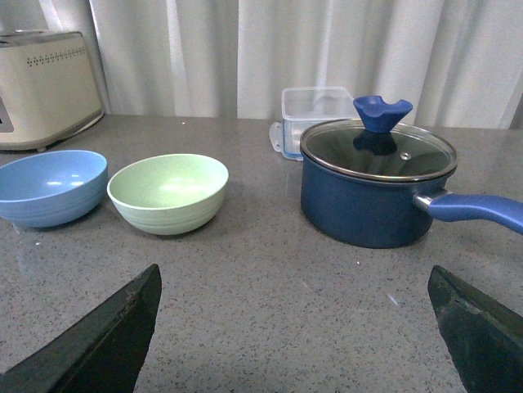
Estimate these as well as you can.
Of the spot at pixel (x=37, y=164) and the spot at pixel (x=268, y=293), the spot at pixel (x=37, y=164) is higher.
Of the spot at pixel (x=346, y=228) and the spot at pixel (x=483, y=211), the spot at pixel (x=346, y=228) is lower.
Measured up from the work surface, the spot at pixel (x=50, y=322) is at zero millimetres.
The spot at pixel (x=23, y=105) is eighty-four millimetres above the work surface.
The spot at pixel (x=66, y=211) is twenty-nine millimetres above the work surface.
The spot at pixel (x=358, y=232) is twenty-one millimetres above the work surface.
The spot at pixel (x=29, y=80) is one hundred twenty millimetres above the work surface.
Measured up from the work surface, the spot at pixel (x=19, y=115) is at sixty-nine millimetres.
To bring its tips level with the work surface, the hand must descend one hundred fifty-five millimetres.
